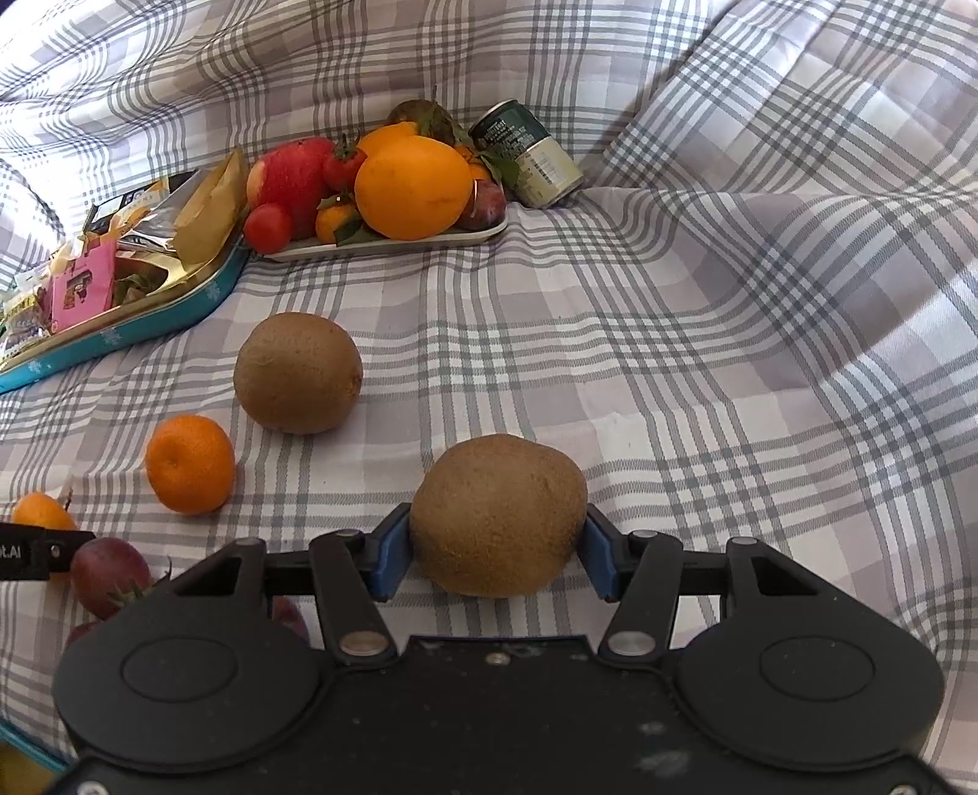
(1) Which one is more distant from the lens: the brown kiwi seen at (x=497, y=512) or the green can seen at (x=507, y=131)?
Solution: green can
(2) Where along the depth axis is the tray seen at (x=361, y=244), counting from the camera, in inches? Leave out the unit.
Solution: 10.9
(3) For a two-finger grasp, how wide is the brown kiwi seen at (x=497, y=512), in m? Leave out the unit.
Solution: 0.045
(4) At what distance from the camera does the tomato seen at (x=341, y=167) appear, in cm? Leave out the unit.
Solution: 25.7
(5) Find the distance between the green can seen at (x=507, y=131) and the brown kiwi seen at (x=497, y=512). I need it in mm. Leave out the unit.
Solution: 325
